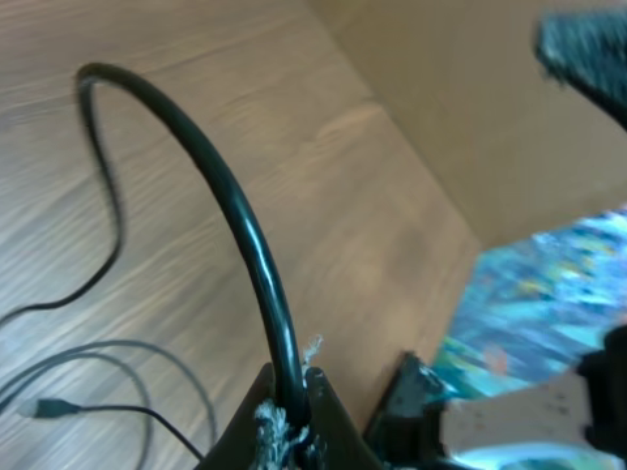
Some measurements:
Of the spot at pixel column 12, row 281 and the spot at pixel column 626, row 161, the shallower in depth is the spot at pixel column 12, row 281.
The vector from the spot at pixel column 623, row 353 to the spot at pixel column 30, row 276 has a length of 50.4 cm.
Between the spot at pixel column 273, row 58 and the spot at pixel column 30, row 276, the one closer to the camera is the spot at pixel column 30, row 276.
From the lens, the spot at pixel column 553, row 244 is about 91.5 cm away.
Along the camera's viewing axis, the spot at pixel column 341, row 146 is 78.6 cm out.
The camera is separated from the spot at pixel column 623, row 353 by 28.4 cm.
